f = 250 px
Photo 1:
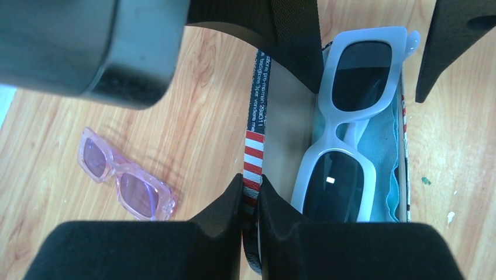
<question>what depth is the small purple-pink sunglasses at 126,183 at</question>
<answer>9.3 in</answer>
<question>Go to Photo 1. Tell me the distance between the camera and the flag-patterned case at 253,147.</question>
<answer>4.9 in</answer>
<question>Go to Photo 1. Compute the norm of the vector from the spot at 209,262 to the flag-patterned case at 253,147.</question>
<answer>3.3 in</answer>
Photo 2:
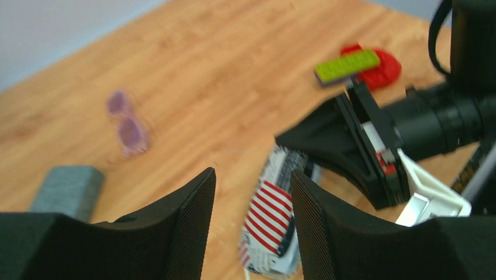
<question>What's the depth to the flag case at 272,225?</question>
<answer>9.3 in</answer>
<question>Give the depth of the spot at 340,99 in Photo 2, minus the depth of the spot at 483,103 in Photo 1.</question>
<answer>2.7 in</answer>
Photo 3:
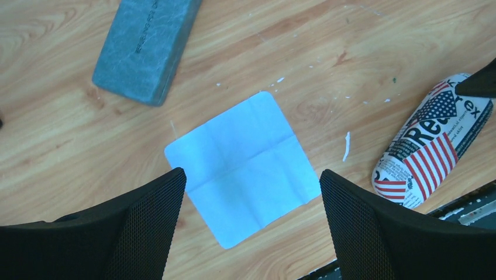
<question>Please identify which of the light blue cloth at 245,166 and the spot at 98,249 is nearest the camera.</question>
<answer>The spot at 98,249</answer>
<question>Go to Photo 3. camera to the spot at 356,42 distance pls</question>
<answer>11.4 in</answer>
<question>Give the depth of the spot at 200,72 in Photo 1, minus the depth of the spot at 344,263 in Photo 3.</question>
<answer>5.9 in</answer>
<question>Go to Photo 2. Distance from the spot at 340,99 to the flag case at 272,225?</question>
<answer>5.3 in</answer>
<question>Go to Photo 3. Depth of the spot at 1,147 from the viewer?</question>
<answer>10.9 in</answer>
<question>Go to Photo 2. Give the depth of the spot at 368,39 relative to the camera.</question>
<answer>18.5 in</answer>
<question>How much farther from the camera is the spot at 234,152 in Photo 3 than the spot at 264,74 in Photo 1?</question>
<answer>6.0 in</answer>
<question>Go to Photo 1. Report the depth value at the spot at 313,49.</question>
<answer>5.8 in</answer>
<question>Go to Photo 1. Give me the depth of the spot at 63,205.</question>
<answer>11.8 in</answer>
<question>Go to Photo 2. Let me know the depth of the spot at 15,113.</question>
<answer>18.4 in</answer>
